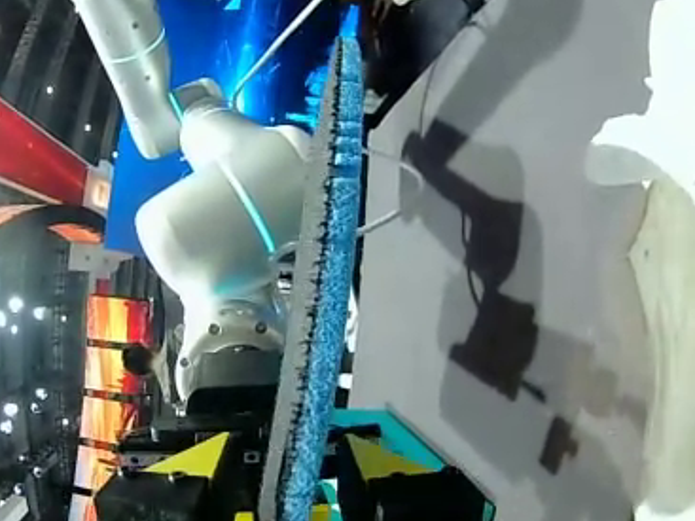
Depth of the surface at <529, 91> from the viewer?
37.5 cm.

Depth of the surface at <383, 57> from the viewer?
336.0 cm.

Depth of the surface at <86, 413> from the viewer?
528.6 cm.

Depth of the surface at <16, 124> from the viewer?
344.5 cm.

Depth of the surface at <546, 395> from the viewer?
31.9 cm.

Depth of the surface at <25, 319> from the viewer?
433.2 cm.

